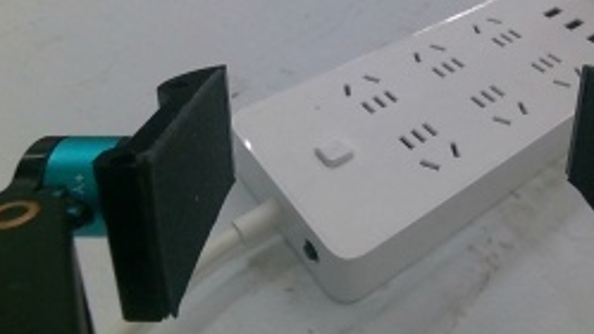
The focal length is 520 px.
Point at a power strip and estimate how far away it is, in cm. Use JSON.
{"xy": [399, 141], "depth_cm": 21.0}
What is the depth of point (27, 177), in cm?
8.0
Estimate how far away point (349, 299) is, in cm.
18.6
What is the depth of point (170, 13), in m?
0.331
